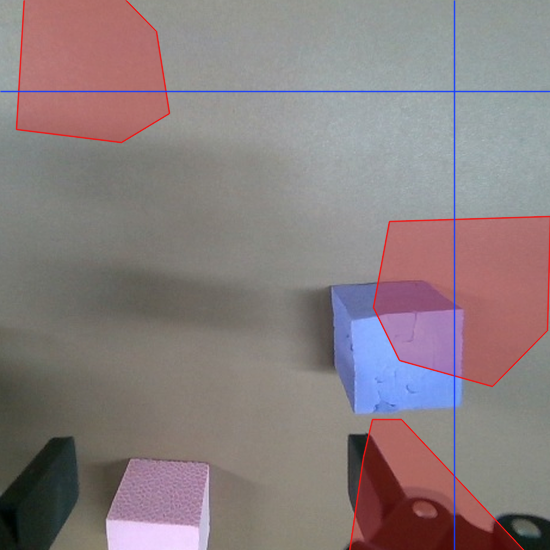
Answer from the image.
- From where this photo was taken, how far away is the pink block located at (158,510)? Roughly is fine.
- It's roughly 298 mm from the lens.
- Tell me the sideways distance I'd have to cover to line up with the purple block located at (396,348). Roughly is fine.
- Approximately 95 mm to the right.
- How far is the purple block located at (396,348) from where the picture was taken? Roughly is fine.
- Around 253 mm.
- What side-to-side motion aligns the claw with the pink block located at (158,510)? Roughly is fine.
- It comes to 44 mm to the left.
